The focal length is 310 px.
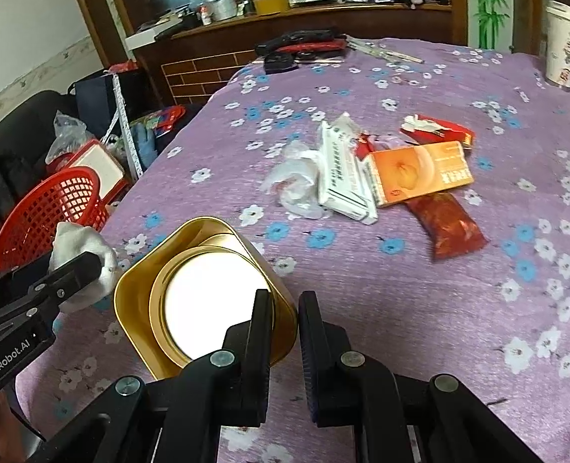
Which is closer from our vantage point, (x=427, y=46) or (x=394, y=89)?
(x=394, y=89)

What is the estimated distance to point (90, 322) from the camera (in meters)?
0.234

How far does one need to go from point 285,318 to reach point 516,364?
0.555 ft

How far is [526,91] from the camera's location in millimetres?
378

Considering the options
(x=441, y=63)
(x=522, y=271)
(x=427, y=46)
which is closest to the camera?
(x=522, y=271)

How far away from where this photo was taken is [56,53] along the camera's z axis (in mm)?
1026

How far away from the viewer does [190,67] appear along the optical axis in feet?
3.303

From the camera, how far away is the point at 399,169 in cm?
24.9

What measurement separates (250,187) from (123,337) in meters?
0.196

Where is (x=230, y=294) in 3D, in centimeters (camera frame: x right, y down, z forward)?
(-2.2, 2.6, 12.1)

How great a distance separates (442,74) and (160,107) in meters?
1.188

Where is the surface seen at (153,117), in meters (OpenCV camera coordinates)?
(-0.520, -0.445, 1.070)

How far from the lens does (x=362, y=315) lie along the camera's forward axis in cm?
20.4

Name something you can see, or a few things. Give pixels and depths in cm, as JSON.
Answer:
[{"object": "gold tin", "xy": [196, 299], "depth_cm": 12.1}, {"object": "cloth", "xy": [84, 247], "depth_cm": 17.1}]

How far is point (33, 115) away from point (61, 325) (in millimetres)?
1187

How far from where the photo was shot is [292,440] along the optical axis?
0.502 feet

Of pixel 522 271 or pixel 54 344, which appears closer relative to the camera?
pixel 522 271

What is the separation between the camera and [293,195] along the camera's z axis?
0.837 ft
